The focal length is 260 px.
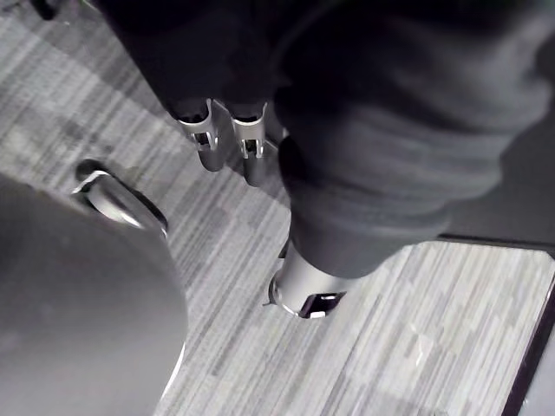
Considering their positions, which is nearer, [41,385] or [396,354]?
[41,385]

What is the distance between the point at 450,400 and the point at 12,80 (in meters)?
1.49

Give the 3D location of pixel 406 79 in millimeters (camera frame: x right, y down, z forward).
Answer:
(23, -26, 50)

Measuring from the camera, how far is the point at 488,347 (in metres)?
0.98

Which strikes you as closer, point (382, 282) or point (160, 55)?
point (160, 55)

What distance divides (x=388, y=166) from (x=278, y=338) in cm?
72.4

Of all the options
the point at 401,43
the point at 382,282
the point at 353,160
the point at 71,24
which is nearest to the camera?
the point at 401,43

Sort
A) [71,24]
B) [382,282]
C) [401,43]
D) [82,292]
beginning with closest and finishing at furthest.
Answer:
[401,43]
[82,292]
[71,24]
[382,282]

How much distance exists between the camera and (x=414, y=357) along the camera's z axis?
2.802 feet

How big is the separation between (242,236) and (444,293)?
721 mm

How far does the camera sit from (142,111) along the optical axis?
570mm

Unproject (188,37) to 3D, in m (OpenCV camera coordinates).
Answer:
(-0.024, -0.045, 0.065)

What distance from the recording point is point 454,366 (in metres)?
0.92

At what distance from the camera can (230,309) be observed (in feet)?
2.15

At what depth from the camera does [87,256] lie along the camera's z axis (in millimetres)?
144

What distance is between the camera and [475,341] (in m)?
0.95

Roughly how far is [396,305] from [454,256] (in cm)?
28.3

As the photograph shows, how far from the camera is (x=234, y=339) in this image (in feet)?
2.18

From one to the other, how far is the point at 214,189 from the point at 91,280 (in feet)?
1.64

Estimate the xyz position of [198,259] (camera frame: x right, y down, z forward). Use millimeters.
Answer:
(-202, 98, 618)

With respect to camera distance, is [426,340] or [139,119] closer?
[139,119]

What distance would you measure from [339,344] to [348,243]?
2.522 ft

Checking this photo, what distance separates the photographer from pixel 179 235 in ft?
1.97
